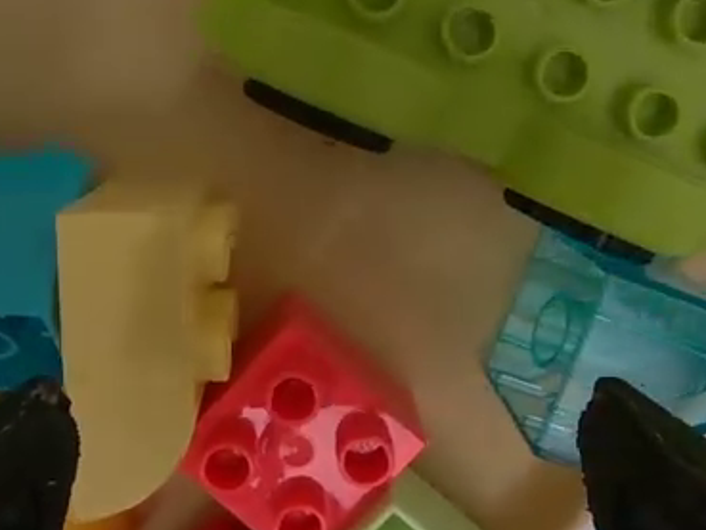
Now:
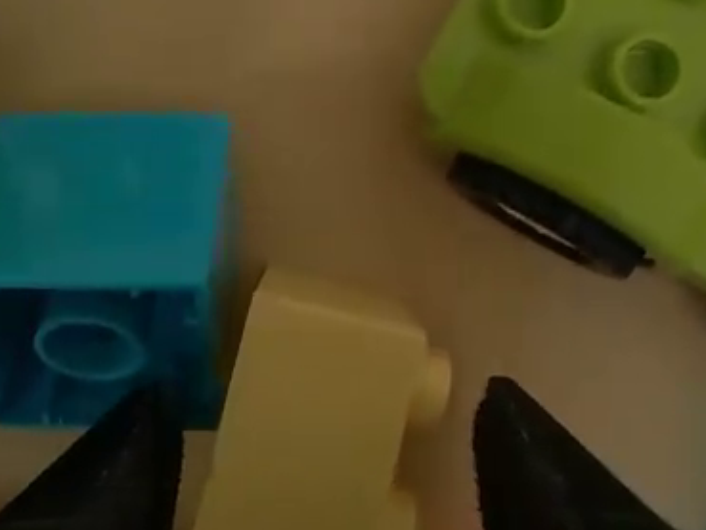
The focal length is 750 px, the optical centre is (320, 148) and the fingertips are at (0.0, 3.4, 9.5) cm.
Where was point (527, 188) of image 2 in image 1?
[287, 99]
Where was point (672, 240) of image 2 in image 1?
[405, 125]
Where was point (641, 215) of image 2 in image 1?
[376, 111]
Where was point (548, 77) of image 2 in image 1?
[295, 6]
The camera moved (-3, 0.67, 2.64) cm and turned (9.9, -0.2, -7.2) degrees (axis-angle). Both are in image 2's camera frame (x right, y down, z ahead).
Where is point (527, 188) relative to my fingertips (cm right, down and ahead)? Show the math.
Same point in image 1: (287, 99)
Lens distortion: small
With the camera's turn undone = (287, 99) rotated by (-9.9, 0.2, 7.2) degrees = (288, 225)
Disparity in x = 288 - 527 = -239 px
Pixels from centre = 288 - 320 = -32 px
Depth = (focal length * move right - pixels from centre * move ahead) / disparity = (750 * (-3) - (-32) * 2.64) / (-239) = (-2250 - (-84.48)) / (-239) = -2165.52 / (-239) = 9.1 cm
Right of the camera = (x - centre x) * depth / focal length = (527 - 320) * 9.1 / 750 = 2.5 cm
Down from the camera = (y - centre y) * depth / focal length = (188 - 148) * 9.1 / 750 = 0.5 cm
Offset = (right, down, depth) - fingertips = (2.5, 0.5, 9.1) - (0.0, 3.4, 9.5) = (2.5, -2.9, -0.4) cm
Would closing now pinch that exact spot? no
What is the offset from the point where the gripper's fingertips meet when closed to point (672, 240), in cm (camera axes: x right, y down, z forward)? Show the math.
Same point in image 1: (405, 125)
Lens distortion: small
With the camera's turn undone = (405, 125) rotated by (-9.9, 0.2, 7.2) degrees = (403, 266)
Disparity in x = 403 - 672 = -269 px
Pixels from centre = 403 - 320 = 83 px
Depth = (focal length * move right - pixels from centre * move ahead) / disparity = (750 * (-3) - 83 * 2.64) / (-269) = (-2250 - 219.12) / (-269) = -2469.12 / (-269) = 9.2 cm
Right of the camera = (x - centre x) * depth / focal length = (672 - 320) * 9.2 / 750 = 4.3 cm
Down from the camera = (y - centre y) * depth / focal length = (240 - 148) * 9.2 / 750 = 1.1 cm
Offset = (right, down, depth) - fingertips = (4.3, 1.1, 9.2) - (0.0, 3.4, 9.5) = (4.3, -2.3, -0.3) cm
Would closing now pinch that exact spot? no
